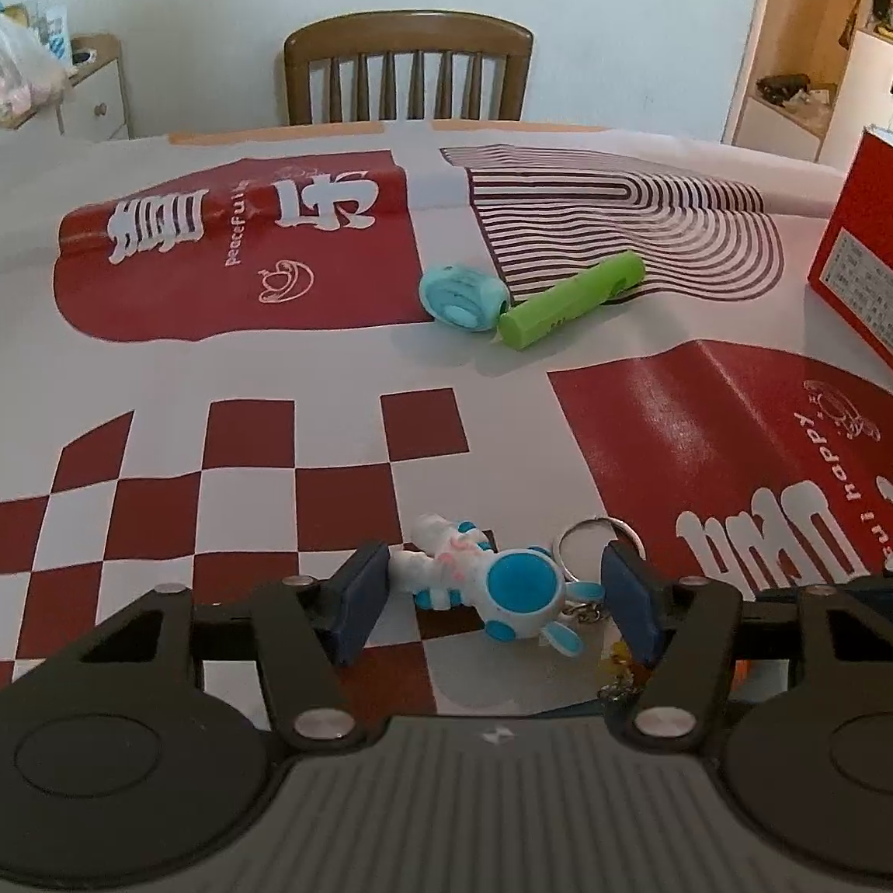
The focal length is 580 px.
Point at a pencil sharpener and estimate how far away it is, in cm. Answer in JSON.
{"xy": [461, 293], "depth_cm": 23.9}
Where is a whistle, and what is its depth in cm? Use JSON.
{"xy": [572, 300], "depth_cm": 25.1}
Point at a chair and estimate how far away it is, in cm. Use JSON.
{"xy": [408, 36], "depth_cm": 87.7}
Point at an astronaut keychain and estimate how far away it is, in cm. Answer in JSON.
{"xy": [483, 580], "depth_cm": 14.5}
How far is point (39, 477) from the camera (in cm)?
16.9
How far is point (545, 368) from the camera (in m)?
0.240
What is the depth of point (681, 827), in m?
0.040
